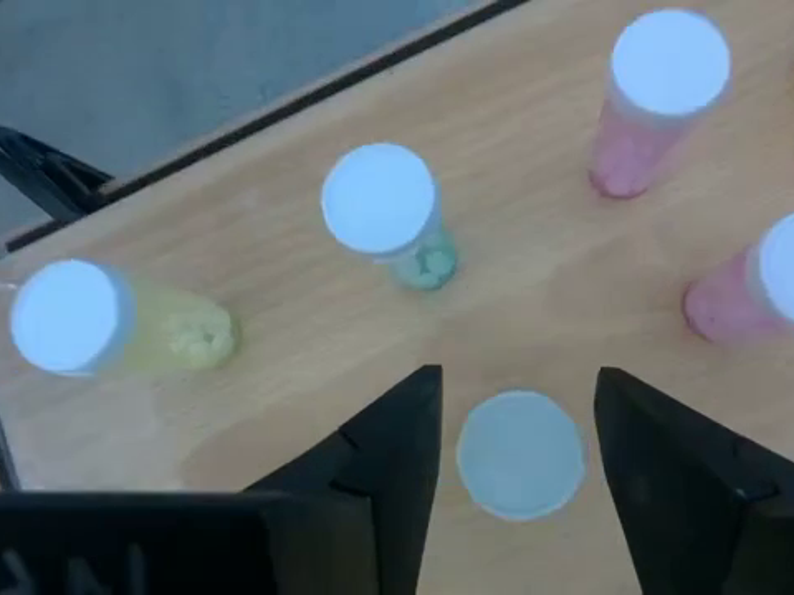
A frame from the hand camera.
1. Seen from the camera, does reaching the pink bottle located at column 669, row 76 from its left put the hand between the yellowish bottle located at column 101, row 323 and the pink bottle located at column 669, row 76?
yes
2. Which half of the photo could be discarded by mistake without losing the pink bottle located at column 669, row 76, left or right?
left
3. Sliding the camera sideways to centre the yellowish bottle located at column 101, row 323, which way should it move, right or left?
left
